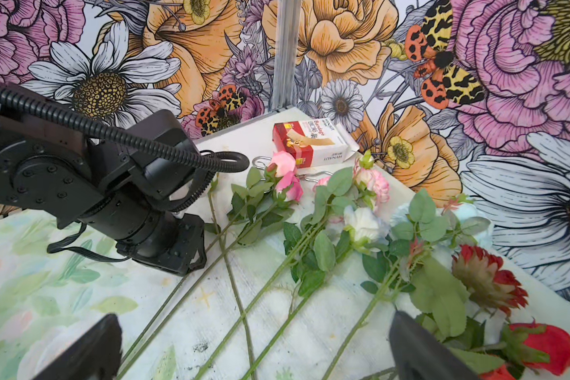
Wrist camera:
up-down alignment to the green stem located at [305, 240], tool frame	Down by 0.192 metres.
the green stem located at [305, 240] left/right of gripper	Right.
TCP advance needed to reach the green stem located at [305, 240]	0.269 metres.
